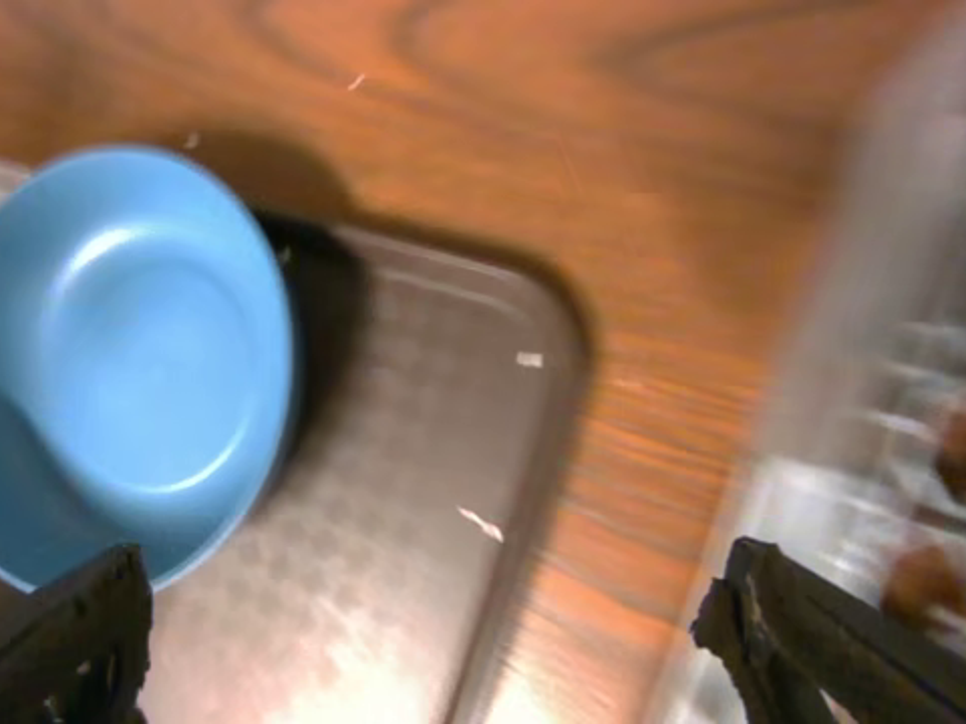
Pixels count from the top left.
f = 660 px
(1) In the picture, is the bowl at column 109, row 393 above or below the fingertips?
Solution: above
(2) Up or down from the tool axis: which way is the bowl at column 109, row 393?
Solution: down
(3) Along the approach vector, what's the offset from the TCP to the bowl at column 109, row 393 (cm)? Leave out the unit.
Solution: 22.6
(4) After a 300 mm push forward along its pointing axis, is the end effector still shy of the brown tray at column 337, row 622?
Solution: no
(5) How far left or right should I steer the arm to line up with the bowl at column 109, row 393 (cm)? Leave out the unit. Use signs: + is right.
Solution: -16.4
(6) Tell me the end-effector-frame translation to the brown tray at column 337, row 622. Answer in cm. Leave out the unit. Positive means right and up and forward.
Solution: [-4.0, -15.9, 14.6]
